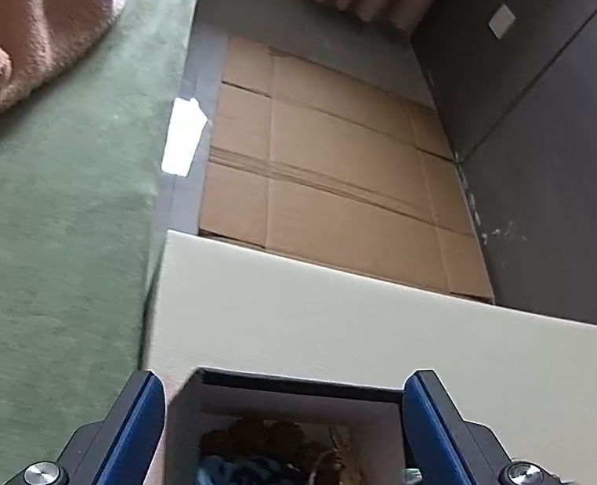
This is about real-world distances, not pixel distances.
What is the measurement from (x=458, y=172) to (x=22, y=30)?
1.205 meters

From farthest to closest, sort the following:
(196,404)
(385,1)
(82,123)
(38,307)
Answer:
(385,1) > (82,123) > (38,307) > (196,404)

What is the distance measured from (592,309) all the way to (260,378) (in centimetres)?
84.4

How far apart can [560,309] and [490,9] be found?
3.030 feet

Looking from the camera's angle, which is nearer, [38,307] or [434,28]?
[38,307]

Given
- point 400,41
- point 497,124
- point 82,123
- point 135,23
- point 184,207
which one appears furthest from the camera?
point 400,41

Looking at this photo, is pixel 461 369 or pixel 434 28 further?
pixel 434 28

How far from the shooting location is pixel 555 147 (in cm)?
96.2

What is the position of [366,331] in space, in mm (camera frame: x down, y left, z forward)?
(54, -42, 290)

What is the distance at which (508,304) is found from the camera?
39.58 inches

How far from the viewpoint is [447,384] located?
29.3 centimetres

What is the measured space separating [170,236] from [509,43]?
1.230 metres

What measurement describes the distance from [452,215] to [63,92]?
1030 mm

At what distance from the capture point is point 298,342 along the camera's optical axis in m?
0.265

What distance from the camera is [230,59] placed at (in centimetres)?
116.0

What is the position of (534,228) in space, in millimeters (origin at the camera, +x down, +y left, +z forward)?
(-33, -526, 983)

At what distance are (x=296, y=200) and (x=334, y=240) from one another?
11.1 cm

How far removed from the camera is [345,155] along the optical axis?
44.08 inches

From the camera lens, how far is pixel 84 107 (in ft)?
0.963

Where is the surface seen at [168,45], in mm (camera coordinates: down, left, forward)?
(-172, 111, 384)

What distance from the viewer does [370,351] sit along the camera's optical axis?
0.283 metres

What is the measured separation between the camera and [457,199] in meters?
1.212

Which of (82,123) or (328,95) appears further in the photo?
(328,95)
